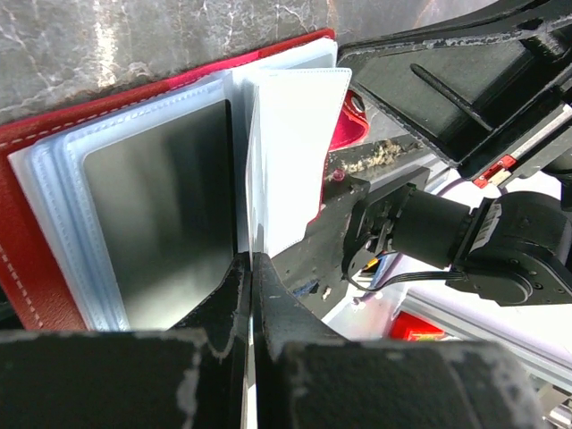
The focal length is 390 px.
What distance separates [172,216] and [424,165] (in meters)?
0.377

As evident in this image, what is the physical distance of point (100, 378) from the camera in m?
0.030

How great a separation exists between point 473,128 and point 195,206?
14.7 centimetres

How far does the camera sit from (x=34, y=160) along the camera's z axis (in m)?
0.080

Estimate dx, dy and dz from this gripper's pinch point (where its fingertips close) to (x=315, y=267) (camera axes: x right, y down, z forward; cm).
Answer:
(3.3, 1.8, 12.1)

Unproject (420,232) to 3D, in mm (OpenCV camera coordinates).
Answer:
(117, 16, 347)

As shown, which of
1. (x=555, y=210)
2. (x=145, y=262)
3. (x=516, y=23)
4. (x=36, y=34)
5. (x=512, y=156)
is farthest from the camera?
(x=555, y=210)

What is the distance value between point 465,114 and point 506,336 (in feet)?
1.827

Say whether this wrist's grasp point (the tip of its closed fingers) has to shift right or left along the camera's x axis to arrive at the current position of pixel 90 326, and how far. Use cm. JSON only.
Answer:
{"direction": "left", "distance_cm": 4.8}

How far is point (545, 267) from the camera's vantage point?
0.286 metres

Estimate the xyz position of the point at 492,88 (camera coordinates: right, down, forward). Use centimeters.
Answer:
(9.7, -6.0, 19.0)

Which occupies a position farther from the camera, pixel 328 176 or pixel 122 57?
pixel 328 176

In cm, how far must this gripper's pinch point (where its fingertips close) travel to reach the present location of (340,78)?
9.2

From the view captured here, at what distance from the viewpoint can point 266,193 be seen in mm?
170

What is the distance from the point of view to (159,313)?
5.64 inches

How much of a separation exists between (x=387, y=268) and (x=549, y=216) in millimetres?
164

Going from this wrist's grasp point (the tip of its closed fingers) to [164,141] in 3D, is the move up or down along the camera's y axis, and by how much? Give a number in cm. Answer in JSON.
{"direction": "up", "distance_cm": 4.0}

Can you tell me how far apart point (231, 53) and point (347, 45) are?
7.7 centimetres

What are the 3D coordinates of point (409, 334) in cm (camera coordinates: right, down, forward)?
(21.6, 21.1, 69.4)

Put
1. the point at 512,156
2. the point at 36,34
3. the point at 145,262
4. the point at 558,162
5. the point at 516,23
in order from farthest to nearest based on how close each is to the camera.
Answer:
the point at 558,162, the point at 512,156, the point at 516,23, the point at 145,262, the point at 36,34

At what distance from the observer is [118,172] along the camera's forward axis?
101 mm

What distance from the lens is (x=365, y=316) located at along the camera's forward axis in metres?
0.478

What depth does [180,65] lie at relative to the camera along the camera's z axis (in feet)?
0.378

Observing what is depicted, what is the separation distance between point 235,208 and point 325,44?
82 mm

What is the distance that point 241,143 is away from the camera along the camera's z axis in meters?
0.145

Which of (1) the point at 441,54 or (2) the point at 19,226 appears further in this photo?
(1) the point at 441,54

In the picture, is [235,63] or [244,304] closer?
[244,304]
